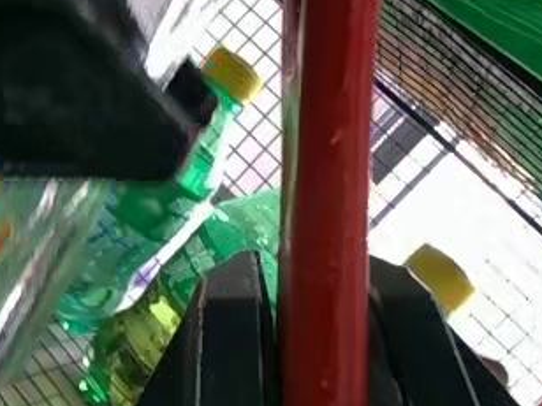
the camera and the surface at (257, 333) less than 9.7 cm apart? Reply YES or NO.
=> YES
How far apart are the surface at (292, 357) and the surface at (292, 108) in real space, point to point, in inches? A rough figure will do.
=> 1 in
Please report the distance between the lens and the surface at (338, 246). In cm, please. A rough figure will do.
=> 6 cm
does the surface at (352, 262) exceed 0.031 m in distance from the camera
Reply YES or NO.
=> YES
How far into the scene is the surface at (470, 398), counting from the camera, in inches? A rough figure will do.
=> 3 in
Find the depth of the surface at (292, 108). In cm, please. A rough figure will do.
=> 6 cm
